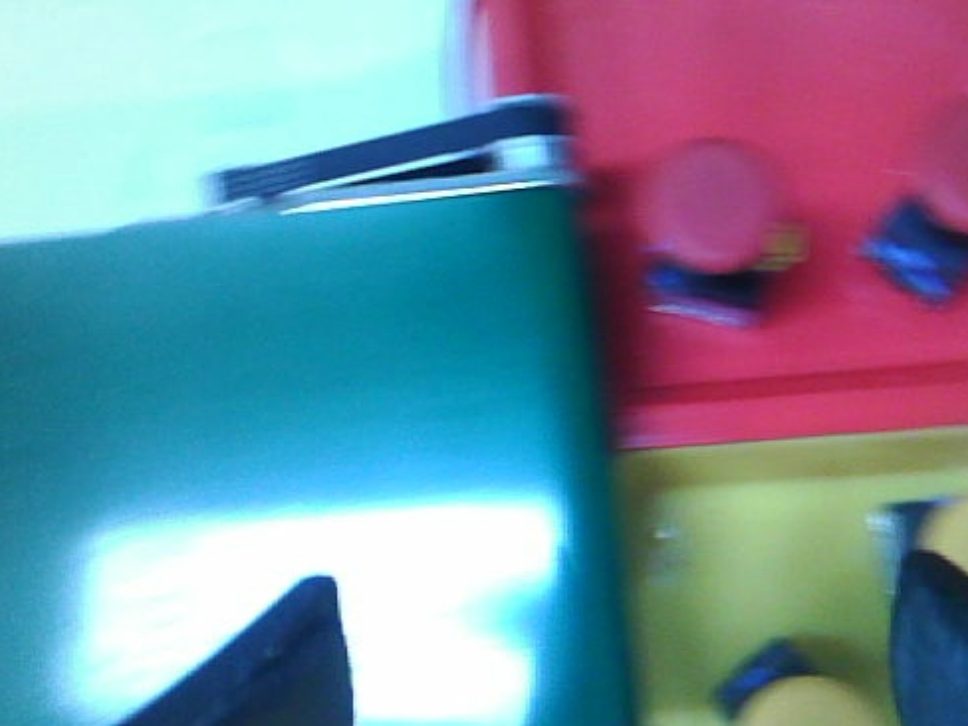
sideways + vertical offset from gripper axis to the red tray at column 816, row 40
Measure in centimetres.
Adjust 7.3cm right and 6.0cm up.

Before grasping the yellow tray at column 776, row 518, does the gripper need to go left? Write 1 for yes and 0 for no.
0

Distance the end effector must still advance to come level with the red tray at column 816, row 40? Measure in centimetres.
Something like 27.2cm.

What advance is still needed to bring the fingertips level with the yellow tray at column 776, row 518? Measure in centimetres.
18.6cm in the pointing direction.

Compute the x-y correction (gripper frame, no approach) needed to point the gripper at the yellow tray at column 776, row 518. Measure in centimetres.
It's 5.3cm right and 8.7cm down in the gripper's frame.

